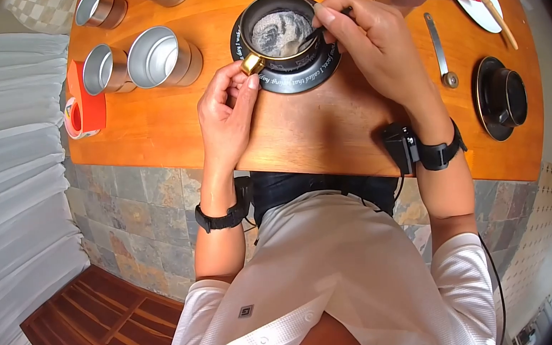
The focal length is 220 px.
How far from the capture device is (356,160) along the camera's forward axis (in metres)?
0.291

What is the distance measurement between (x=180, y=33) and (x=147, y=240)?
63.71 inches

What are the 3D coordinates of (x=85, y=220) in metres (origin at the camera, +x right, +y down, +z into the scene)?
(-1.945, 0.511, 1.582)

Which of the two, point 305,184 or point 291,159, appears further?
point 305,184

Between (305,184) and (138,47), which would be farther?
(305,184)

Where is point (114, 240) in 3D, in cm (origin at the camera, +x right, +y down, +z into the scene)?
(-143.2, 62.4, 150.7)

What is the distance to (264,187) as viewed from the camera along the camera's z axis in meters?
0.536

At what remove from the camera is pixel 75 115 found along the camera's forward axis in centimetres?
29.1

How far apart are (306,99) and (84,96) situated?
378 mm

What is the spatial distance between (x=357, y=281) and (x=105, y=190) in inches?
73.30

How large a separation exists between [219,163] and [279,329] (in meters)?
0.197

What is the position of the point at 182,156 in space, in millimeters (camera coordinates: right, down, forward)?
(-148, -25, 325)

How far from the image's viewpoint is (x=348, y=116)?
27.5 cm

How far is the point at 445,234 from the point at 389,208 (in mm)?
273

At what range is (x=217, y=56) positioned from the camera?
276 millimetres

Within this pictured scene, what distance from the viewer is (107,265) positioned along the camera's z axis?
5.668 ft

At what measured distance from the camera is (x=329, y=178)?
481mm

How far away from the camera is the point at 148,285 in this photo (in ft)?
5.410

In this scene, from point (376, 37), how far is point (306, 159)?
193mm

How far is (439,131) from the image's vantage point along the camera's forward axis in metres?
0.172
